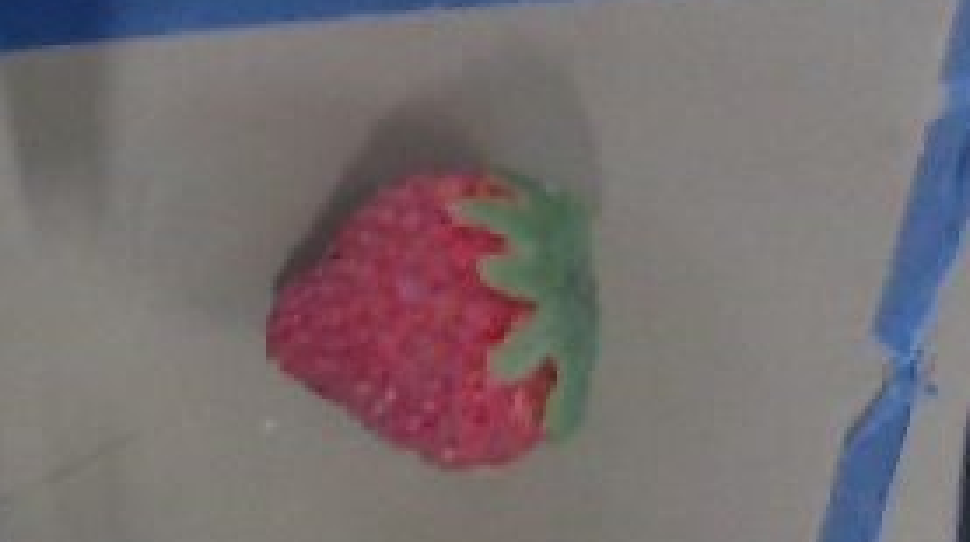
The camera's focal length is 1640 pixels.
Input: Compared to 7 cm, is the strawberry near <442, 316> wider? Answer yes or no.
Output: no
Input: What's the depth to the strawberry near <442, 316>? No need to be exact.
Output: ~16 cm
